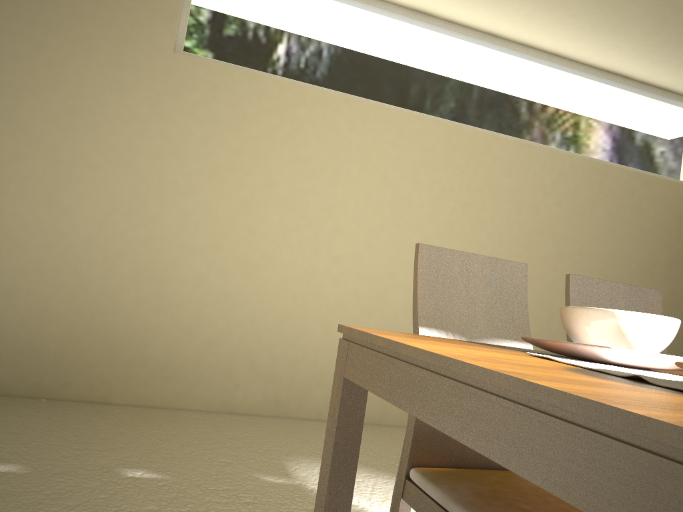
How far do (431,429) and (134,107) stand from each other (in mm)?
2970

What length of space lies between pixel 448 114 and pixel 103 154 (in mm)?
2444

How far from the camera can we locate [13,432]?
2.75 m

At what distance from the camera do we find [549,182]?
15.0ft

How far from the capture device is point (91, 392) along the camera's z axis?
3.53 meters

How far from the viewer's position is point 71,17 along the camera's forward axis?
3.53 m

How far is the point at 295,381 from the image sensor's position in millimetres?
3918

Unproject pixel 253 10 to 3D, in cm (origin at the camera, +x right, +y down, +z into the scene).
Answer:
(-60, -166, 399)

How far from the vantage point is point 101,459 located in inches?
101

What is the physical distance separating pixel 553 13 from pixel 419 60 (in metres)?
0.96

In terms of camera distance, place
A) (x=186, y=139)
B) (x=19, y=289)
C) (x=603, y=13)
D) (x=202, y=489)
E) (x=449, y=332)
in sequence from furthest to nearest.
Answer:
1. (x=603, y=13)
2. (x=186, y=139)
3. (x=19, y=289)
4. (x=202, y=489)
5. (x=449, y=332)

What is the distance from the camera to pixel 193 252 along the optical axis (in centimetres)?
373

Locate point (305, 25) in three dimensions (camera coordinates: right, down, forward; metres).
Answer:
(-0.25, -1.60, 4.10)

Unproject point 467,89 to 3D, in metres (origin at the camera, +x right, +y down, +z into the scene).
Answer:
(0.96, -1.27, 4.49)

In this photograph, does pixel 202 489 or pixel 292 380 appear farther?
pixel 292 380

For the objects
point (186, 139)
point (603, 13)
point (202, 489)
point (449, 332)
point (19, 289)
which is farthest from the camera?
point (603, 13)

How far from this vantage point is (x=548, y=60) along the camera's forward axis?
4.70 metres

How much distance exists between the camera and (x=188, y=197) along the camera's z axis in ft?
12.2

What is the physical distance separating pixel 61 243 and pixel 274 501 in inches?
81.8

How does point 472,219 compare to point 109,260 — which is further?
point 472,219

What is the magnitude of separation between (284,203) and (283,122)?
0.54 meters

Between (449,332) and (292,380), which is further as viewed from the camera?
(292,380)

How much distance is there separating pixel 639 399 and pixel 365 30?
4030 mm
